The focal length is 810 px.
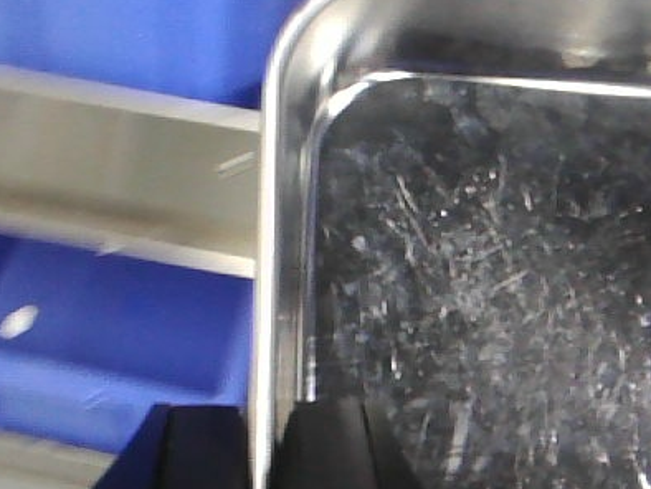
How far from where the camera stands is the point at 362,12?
17.6 centimetres

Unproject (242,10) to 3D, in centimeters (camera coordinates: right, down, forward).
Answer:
(-3.7, -10.5, 36.4)

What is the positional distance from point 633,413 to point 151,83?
0.280 m

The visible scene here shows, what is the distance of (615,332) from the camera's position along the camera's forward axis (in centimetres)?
17.6

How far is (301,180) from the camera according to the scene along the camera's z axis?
0.594ft

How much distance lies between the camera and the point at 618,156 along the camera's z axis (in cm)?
19.0

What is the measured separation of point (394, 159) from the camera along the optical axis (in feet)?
0.597

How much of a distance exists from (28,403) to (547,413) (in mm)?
807

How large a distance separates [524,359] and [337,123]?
6.5 cm

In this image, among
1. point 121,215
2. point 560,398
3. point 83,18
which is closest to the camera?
point 560,398

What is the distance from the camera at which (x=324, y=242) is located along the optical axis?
6.88 inches

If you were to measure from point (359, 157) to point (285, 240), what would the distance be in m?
0.026

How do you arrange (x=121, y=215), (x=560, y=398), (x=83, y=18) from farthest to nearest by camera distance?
(x=121, y=215) > (x=83, y=18) > (x=560, y=398)

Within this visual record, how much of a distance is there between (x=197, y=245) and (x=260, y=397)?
0.357 metres

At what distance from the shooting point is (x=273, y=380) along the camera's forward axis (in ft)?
0.450

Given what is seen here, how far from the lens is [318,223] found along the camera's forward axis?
177 mm

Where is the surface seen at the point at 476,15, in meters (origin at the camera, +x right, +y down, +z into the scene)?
(0.032, -0.049, 0.180)

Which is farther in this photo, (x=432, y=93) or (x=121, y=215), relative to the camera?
(x=121, y=215)

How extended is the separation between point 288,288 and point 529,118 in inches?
2.72

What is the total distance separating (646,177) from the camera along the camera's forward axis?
189mm

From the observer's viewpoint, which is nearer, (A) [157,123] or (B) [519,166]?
(B) [519,166]

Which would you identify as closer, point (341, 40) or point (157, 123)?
point (341, 40)

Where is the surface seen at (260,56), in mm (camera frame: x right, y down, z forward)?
(-32, -92, 401)
